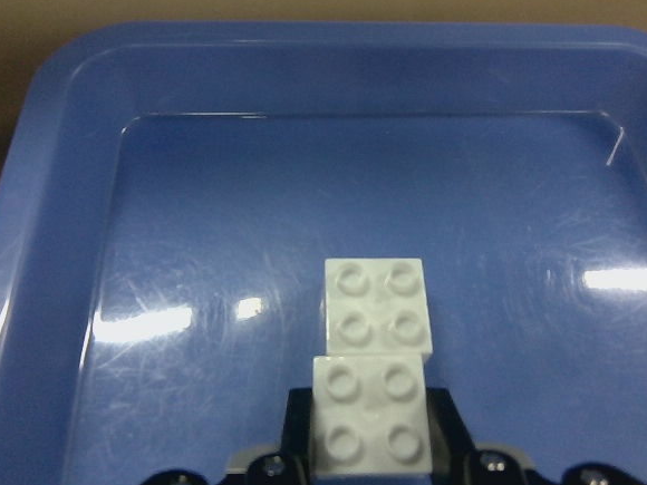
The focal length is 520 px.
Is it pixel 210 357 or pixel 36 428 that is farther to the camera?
pixel 210 357

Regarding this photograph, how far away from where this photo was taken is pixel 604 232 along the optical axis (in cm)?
20.0

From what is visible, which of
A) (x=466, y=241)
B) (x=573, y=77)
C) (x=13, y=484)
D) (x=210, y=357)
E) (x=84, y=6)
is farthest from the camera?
(x=84, y=6)

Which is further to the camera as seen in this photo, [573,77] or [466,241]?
[573,77]

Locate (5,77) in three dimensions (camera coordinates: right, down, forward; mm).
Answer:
(-141, -73, 229)

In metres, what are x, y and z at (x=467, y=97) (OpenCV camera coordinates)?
(0.063, -0.063, 0.222)

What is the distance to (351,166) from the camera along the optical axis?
0.211m

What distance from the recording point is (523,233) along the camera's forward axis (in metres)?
0.199

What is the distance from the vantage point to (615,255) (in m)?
0.195

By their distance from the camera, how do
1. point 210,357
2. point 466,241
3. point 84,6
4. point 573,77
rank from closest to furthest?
point 210,357, point 466,241, point 573,77, point 84,6

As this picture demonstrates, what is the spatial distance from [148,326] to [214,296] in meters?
0.024

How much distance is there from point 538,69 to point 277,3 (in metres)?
0.133

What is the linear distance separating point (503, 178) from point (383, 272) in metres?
0.079

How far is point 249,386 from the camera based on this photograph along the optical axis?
167 millimetres

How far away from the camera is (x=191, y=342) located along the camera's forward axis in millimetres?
173

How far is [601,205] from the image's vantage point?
0.207 meters

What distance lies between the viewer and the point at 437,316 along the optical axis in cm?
18.1

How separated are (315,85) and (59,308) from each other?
0.127 m

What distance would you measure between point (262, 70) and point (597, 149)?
14.7 centimetres

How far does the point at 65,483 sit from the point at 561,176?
0.209m

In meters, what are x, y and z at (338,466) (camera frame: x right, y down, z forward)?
(0.004, 0.059, 0.137)

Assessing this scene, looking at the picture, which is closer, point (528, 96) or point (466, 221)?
point (466, 221)

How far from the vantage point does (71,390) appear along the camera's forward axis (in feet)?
0.536
